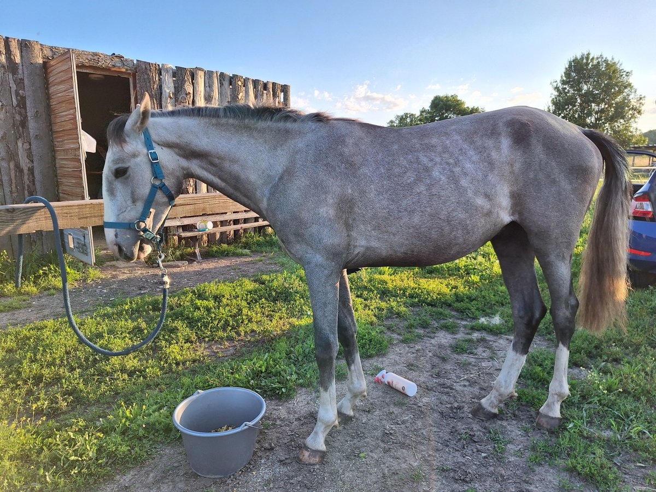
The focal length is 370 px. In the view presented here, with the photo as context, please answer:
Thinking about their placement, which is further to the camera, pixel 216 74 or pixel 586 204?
pixel 216 74

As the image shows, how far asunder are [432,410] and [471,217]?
1.64m

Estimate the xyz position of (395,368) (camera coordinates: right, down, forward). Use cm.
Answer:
(68, 123, 374)

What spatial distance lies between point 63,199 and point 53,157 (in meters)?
0.77

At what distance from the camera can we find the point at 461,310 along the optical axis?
5.15 meters

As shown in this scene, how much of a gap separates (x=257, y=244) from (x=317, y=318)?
6.62m

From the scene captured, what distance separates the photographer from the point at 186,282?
6.17 m

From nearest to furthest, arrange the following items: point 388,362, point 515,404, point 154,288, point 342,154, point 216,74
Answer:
point 342,154
point 515,404
point 388,362
point 154,288
point 216,74

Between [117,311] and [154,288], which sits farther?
[154,288]

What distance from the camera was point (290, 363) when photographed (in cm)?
367

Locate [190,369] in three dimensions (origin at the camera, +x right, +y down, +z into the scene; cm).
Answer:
(-135, 121, 366)

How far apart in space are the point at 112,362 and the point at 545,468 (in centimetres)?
375

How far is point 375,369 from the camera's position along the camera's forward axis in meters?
3.70

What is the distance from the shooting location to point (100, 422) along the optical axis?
2.79 meters

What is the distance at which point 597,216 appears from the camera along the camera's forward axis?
124 inches

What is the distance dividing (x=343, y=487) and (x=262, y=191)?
6.54 feet

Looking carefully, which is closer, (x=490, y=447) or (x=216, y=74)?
(x=490, y=447)

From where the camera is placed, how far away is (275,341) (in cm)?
414

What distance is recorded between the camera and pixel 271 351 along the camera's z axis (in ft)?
12.8

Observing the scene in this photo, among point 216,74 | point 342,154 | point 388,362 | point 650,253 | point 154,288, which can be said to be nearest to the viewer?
point 342,154

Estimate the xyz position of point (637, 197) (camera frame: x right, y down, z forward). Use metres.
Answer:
(4.15, -0.66, 5.01)

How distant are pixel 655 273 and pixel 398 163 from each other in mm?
4780

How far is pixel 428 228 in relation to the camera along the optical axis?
2.56 m
